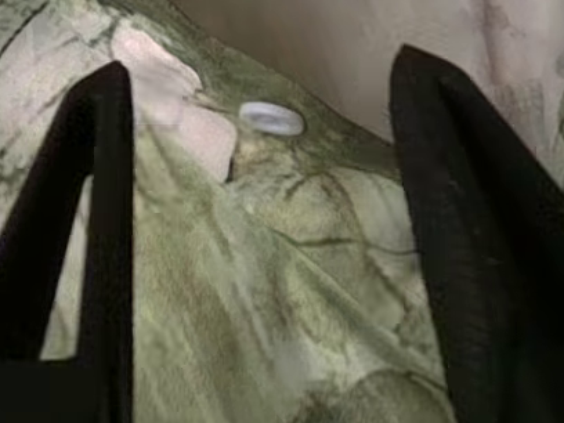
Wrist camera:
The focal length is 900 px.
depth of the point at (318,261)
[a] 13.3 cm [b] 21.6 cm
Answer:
[b]
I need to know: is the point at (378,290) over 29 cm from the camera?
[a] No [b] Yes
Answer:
[a]
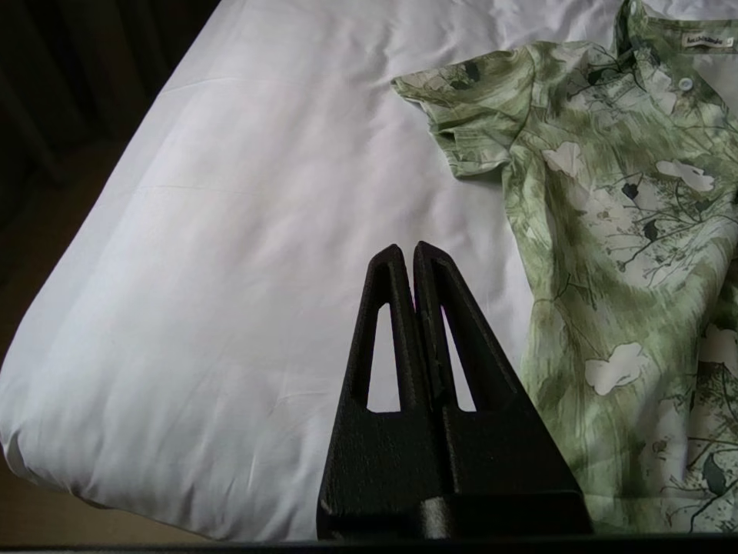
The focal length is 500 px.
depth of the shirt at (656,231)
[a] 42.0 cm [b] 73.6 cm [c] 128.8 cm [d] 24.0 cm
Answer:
[a]
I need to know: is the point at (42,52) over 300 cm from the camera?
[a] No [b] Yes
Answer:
[a]
